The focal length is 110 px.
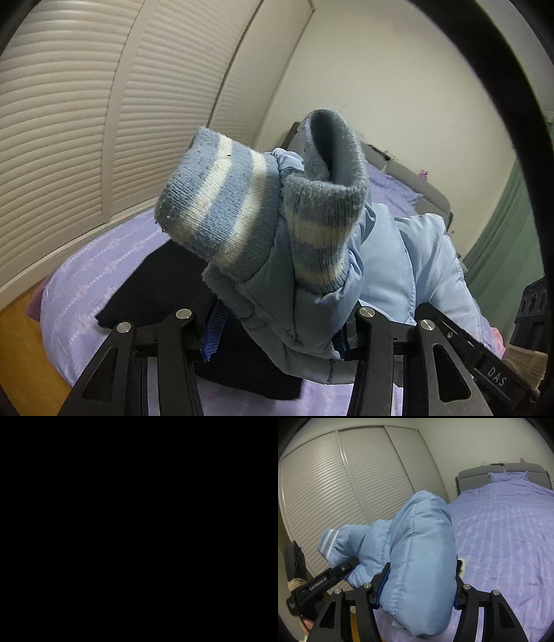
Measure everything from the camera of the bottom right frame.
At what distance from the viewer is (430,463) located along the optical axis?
1725 mm

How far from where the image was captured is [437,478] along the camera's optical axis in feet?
6.135

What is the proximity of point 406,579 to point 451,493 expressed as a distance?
2.277 meters

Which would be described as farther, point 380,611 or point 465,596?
point 380,611

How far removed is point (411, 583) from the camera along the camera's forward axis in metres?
0.076

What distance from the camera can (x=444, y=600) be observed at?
70mm

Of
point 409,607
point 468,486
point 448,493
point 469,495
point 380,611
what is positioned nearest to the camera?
point 409,607

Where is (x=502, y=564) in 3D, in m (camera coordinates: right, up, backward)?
(0.325, -0.103, -0.292)

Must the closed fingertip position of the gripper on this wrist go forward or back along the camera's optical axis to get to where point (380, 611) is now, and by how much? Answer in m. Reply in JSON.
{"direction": "forward", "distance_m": 0.222}

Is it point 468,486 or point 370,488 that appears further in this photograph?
point 468,486

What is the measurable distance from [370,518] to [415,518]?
1088 mm

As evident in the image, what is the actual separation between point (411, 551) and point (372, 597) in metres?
0.051

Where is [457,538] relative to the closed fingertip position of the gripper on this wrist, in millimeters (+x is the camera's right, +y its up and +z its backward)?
(229, 28, -430)

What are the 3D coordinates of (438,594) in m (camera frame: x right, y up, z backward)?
(0.017, -0.043, -0.070)

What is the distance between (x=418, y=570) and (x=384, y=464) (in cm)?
148.3

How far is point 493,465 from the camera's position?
1.055 m

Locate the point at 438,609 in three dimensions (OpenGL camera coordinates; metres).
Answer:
(0.017, -0.054, -0.064)

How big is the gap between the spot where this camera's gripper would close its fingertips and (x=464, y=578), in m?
0.301

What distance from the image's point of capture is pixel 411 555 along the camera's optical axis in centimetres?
8.7

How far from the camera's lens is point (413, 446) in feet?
4.650

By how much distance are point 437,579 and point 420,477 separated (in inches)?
71.50

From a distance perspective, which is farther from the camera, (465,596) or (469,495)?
(469,495)

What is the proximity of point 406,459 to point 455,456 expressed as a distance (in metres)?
0.956

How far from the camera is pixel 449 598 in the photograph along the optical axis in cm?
7.2

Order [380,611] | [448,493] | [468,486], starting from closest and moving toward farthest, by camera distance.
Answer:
[380,611]
[468,486]
[448,493]

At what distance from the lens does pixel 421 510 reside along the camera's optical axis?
10.5 cm

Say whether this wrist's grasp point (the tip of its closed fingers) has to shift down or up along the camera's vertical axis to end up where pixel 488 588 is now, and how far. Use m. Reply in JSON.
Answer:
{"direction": "down", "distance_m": 0.133}
